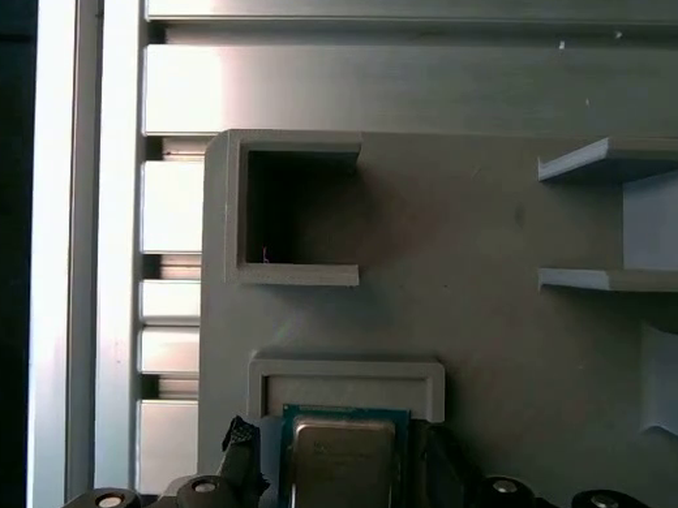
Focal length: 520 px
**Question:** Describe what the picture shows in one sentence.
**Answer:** A gripper at the bottom edge has a metal-topped processor chip between its fingers, over a grey fixture with raised walls that sits on a slotted silvery metal surface.

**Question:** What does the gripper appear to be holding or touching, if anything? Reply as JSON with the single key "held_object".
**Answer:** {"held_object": "computer processor chip"}

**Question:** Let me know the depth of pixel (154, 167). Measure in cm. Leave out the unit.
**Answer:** 16.9

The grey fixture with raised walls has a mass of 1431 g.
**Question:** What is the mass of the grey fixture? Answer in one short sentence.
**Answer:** The grey fixture has a mass of 1431 g.

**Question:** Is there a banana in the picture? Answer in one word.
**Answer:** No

